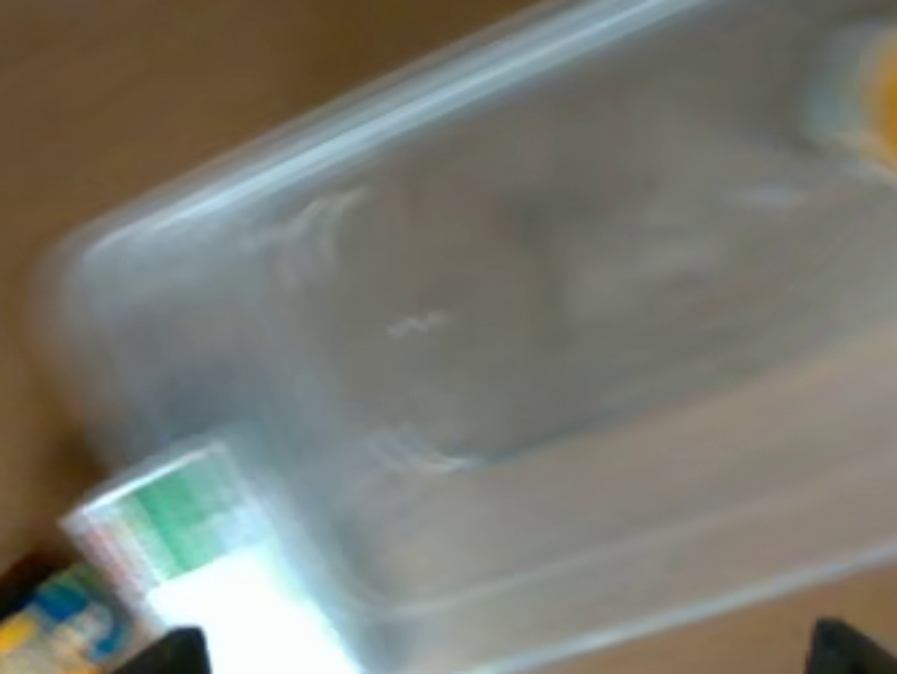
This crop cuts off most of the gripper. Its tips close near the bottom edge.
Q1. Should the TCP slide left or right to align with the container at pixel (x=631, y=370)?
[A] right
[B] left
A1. [A]

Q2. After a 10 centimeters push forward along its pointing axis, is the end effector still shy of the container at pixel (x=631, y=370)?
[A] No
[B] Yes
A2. [B]

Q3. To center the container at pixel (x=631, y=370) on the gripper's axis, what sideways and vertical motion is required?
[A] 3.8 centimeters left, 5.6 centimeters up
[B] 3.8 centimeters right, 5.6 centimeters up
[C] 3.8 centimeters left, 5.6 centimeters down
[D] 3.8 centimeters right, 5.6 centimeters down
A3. [D]

